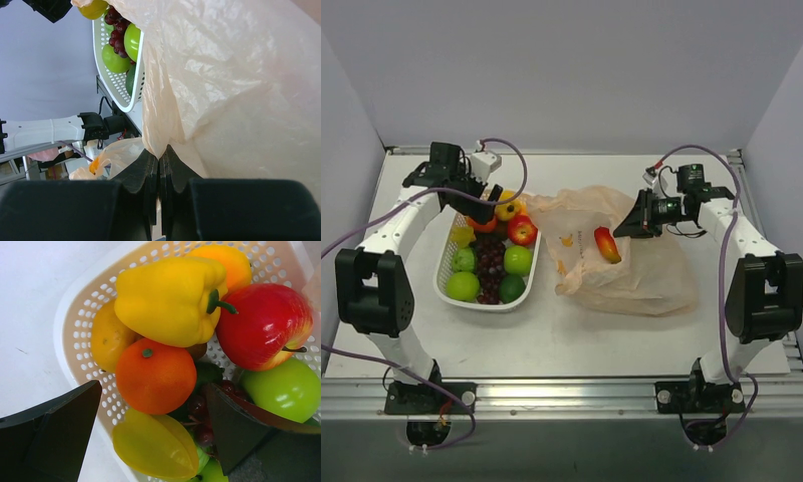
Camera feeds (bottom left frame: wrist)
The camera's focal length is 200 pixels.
The segment joining the red apple at pixel 263,324 and the yellow bell pepper at pixel 166,296 has a length of three inches.
Comparing the red apple at pixel 263,324 and the purple grapes at pixel 200,411, the smaller distance from the camera belongs to the red apple.
The estimated depth of the yellow star fruit at pixel 155,449 from the camera is seven inches.
Judging by eye, the yellow bell pepper at pixel 166,296 is five inches from the camera.
From the viewpoint of this photo, the surface at 23,328 is eleven inches away.
Relative to the camera, the green apple at pixel 285,389 sits at a depth of eight inches.
Judging by eye, the surface at 165,467 is six inches from the camera.
In this image, the depth of the surface at 306,336 is roughly six inches.
